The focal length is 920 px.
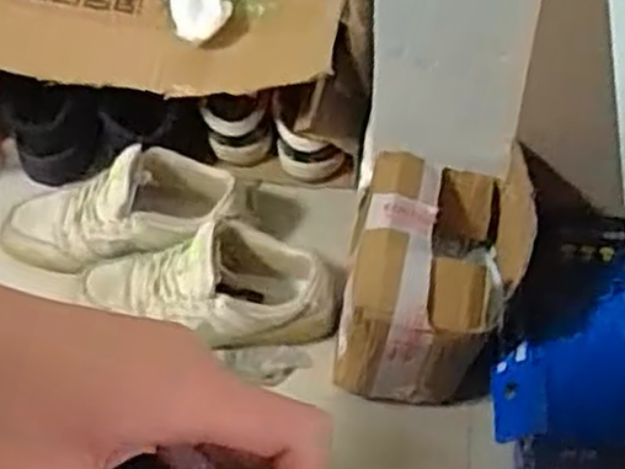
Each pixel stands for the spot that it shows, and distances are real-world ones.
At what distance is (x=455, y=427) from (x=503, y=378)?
11.1 centimetres

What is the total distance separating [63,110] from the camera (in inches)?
44.42

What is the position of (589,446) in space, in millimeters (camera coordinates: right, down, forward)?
(264, 202, 850)

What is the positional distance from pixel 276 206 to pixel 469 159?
29.5cm

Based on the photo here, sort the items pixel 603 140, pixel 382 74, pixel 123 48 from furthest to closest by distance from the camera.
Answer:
pixel 123 48, pixel 382 74, pixel 603 140

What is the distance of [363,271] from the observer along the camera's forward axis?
885mm

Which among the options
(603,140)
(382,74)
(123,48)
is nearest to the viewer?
(603,140)

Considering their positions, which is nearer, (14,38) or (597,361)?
(597,361)

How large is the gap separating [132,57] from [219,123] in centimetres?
13.0

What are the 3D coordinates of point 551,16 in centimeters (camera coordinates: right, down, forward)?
(22.0, -20.1, 83.7)

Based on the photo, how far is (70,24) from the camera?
106.1 centimetres

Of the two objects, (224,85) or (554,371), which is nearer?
(554,371)

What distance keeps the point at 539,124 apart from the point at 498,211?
10.6 cm

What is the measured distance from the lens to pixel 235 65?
1035mm

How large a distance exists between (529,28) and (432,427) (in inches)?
17.04

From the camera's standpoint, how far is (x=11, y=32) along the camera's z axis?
1056 millimetres

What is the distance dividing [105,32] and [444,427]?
0.570 metres

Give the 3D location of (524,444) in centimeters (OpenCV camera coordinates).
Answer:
(20.6, 20.5, 87.7)

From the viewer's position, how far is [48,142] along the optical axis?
3.708 ft

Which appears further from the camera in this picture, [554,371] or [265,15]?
[265,15]

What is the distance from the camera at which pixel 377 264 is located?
34.84 inches

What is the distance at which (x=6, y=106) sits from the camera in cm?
113.0

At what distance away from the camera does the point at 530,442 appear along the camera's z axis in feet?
2.863
